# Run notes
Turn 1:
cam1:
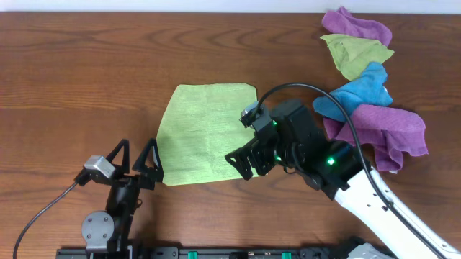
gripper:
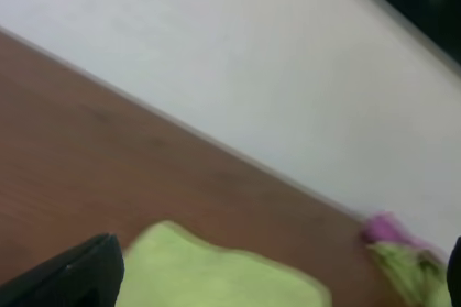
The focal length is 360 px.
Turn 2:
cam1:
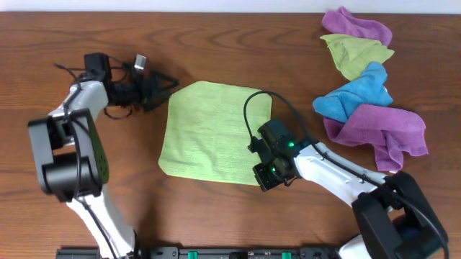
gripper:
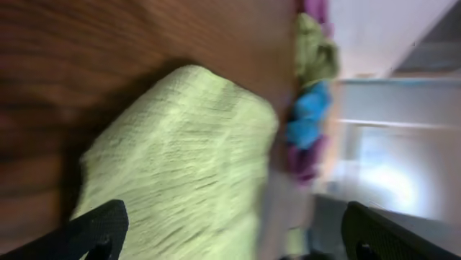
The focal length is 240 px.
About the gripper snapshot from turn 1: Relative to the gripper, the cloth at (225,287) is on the left.
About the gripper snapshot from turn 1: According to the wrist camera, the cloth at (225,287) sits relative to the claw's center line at 25.6 cm down.
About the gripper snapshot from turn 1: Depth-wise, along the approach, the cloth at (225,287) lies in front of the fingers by 20.3 cm.
